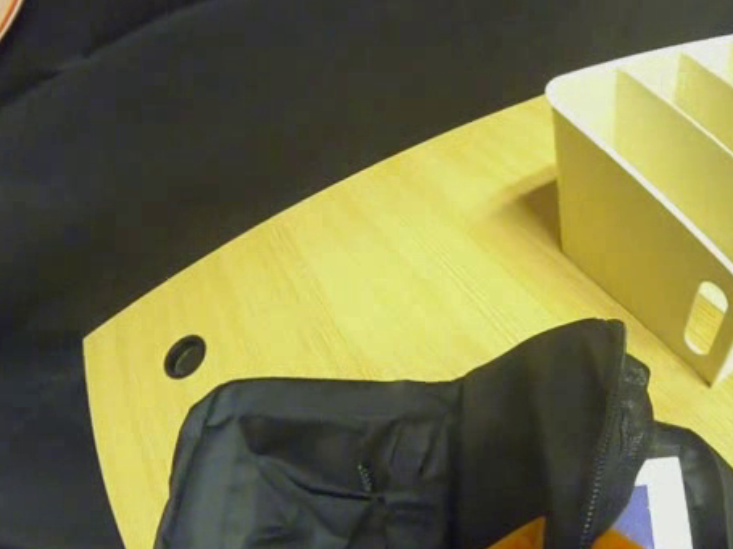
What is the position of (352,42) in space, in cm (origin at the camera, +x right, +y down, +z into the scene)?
(-3.3, -25.6, 46.6)

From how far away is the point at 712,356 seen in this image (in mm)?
307

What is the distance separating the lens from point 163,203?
0.517 meters

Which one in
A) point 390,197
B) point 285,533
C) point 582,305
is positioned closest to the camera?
point 285,533

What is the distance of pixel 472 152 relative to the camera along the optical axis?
0.597m

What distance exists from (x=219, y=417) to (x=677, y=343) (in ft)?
1.174

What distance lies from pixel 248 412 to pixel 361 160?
363 mm

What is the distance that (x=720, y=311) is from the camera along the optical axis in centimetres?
30.4

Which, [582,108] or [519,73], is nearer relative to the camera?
[582,108]

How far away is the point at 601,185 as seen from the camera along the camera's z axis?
0.337m

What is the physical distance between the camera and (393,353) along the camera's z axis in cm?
44.1

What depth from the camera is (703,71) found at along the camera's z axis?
34.9cm

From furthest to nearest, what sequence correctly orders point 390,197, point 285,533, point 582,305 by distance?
point 390,197
point 582,305
point 285,533

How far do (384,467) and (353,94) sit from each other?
40.9 centimetres

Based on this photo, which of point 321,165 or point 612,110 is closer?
point 612,110

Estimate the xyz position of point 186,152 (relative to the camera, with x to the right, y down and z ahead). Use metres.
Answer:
(-0.188, -0.137, 0.484)

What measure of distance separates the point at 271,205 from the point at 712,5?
681mm

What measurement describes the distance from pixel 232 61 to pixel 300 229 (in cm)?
23.0

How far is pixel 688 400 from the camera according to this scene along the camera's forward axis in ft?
1.071

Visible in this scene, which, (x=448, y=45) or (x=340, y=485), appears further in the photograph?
(x=448, y=45)

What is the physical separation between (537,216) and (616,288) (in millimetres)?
138

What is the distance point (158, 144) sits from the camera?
1.513 feet

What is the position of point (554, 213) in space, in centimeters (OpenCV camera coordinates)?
(18.9, -7.4, 49.9)
